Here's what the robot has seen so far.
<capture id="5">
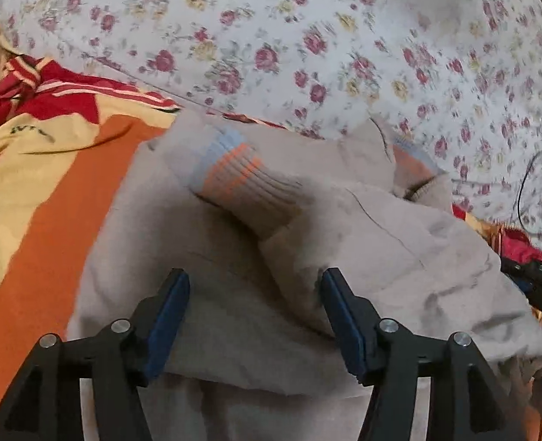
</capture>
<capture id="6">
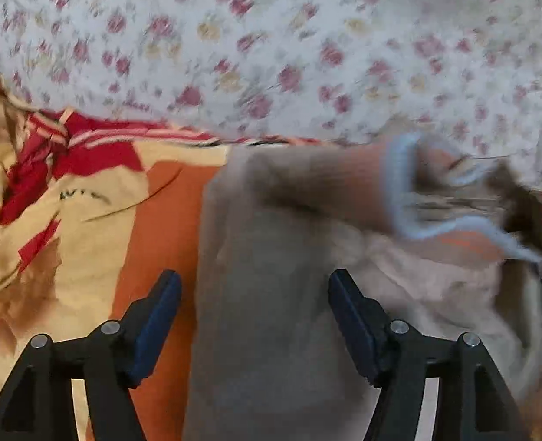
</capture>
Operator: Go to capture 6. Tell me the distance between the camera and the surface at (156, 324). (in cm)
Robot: Around 8.4cm
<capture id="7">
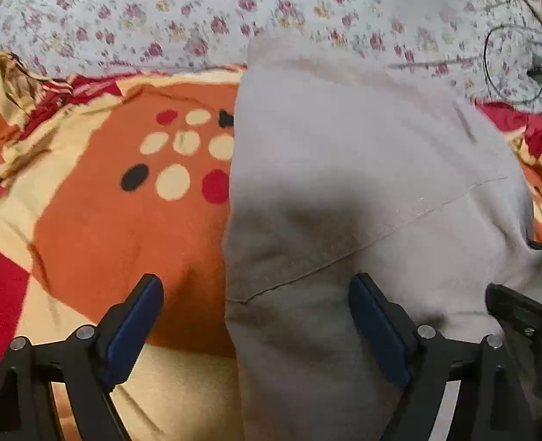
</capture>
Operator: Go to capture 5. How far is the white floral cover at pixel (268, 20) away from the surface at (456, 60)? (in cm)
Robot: Around 30.0cm
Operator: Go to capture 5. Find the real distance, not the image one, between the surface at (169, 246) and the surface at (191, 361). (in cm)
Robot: Around 5.9cm
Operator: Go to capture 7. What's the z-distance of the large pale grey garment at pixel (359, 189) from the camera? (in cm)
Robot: Around 12.7cm
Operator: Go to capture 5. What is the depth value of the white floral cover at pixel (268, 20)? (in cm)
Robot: Around 23.0cm
